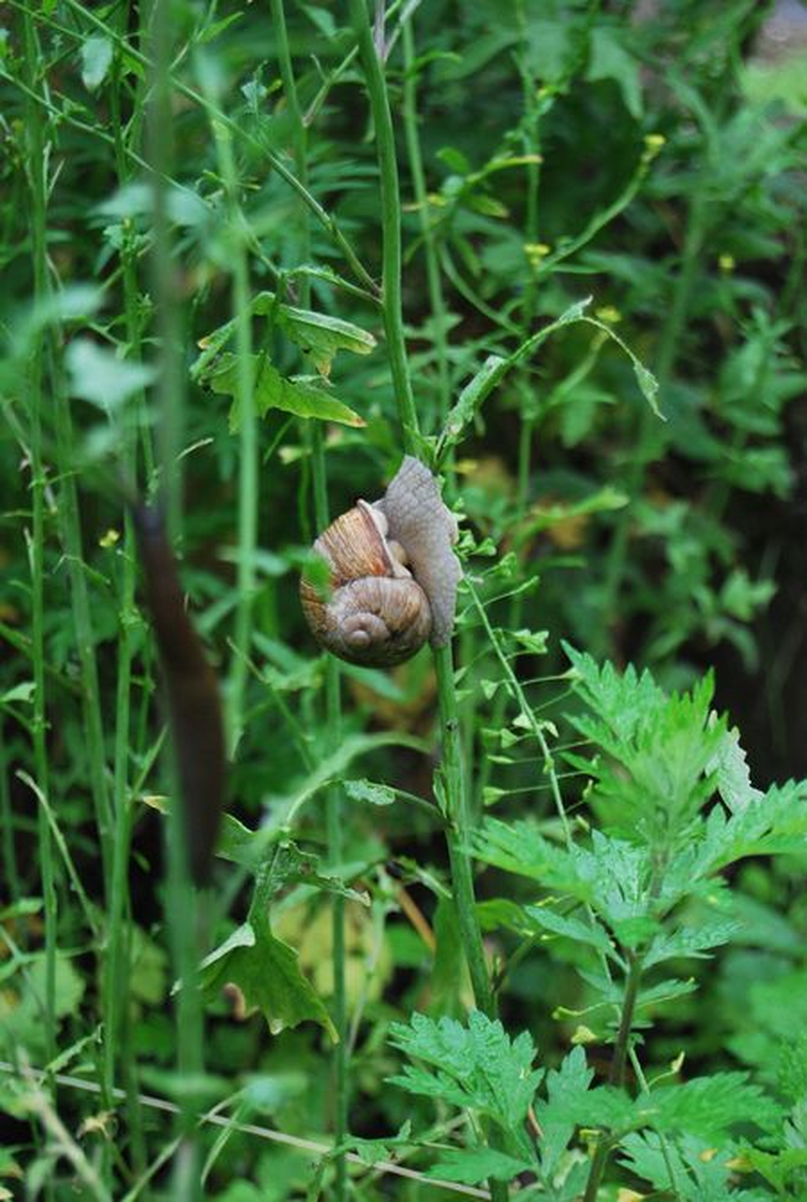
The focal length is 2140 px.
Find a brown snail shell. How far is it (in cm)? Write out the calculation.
Location: (388, 574)
Edge pixels: (354, 662), (427, 469)
Apparent size = √((427 - 354)² + (662 - 469)²) = 206 px
Physical size ≈ 5.2 cm
Depth = focal length · physical size / apparent size = 2140 · 5.2 / 206 = 54.0 cm
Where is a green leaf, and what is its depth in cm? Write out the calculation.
Location: (278, 393)
Edge pixels: (210, 374), (363, 418)
Apparent size = √((363 - 210)² + (418 - 374)²) = 159 px
Physical size ≈ 3.8 cm
Depth = focal length · physical size / apparent size = 2140 · 3.8 / 159 = 51.1 cm
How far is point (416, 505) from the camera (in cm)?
53.5
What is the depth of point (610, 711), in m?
0.490
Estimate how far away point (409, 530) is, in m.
0.544
